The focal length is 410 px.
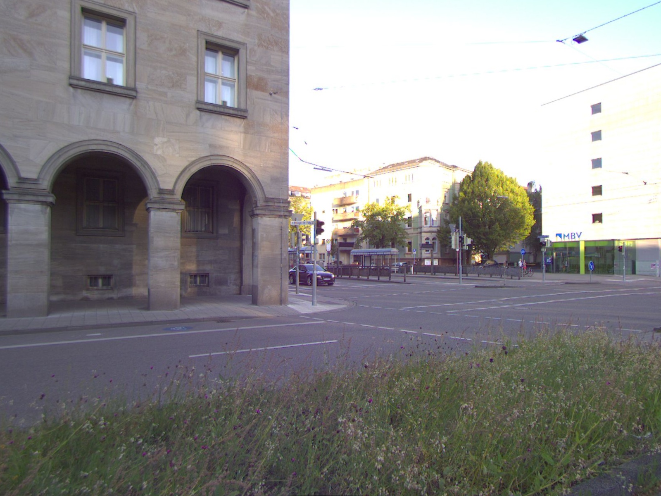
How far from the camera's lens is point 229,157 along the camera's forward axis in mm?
14243

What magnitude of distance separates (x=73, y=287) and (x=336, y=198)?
204 feet

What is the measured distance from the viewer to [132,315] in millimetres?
11273

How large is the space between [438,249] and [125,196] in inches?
2163

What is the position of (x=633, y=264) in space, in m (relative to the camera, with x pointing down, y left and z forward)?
(1.88, -34.96, 47.11)

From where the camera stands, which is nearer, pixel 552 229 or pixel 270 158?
pixel 270 158

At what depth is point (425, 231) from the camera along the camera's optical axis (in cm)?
6281

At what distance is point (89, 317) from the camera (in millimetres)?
10966

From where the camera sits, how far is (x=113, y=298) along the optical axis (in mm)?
14845

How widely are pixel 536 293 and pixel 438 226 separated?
40.2m

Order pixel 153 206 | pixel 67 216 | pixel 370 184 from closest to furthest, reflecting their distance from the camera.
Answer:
pixel 153 206 → pixel 67 216 → pixel 370 184

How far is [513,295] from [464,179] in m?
43.8

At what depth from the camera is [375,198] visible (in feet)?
243

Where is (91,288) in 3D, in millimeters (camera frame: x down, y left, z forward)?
(1448, 8881, 15028)

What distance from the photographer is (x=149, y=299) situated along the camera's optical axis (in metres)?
12.9

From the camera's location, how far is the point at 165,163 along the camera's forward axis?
13.2 metres

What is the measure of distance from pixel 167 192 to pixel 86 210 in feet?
14.6

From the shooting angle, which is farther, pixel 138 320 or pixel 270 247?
pixel 270 247

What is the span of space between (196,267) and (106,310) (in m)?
5.08

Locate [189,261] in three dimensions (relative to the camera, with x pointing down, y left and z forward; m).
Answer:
(0.56, 5.88, 16.85)

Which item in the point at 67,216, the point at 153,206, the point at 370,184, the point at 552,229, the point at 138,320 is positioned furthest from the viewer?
the point at 370,184

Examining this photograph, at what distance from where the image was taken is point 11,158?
36.7 feet

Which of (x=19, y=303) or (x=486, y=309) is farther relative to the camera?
(x=486, y=309)
